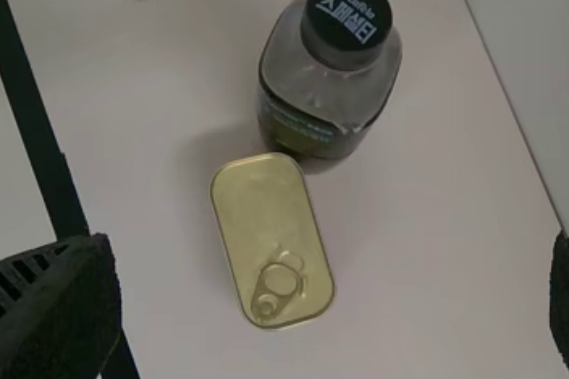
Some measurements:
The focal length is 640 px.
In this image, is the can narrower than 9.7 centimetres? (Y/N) Y.
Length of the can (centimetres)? Approx. 9.8 centimetres.
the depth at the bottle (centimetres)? Approx. 27.9 centimetres.
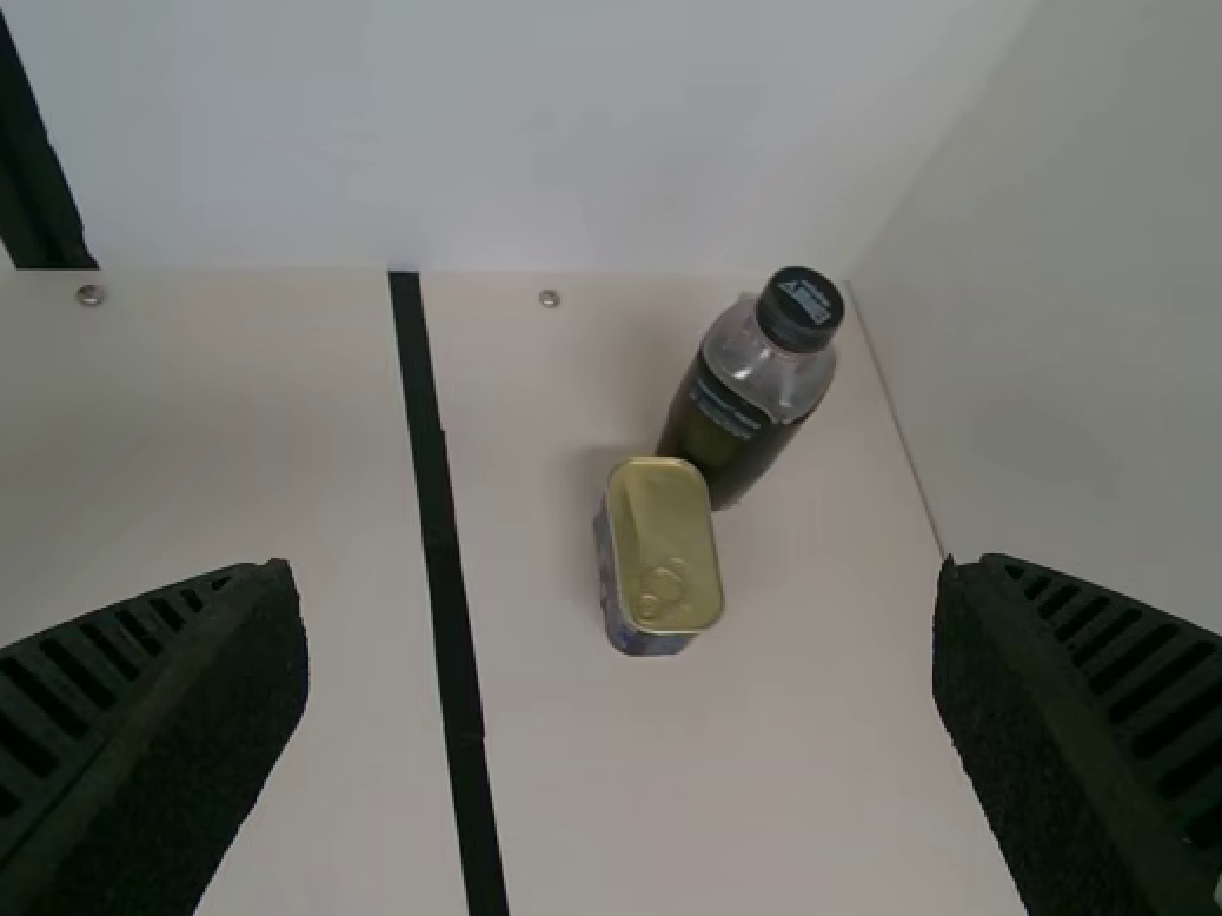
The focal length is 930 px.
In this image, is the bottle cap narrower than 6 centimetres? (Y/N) Y.
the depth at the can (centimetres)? Approx. 48.4 centimetres.
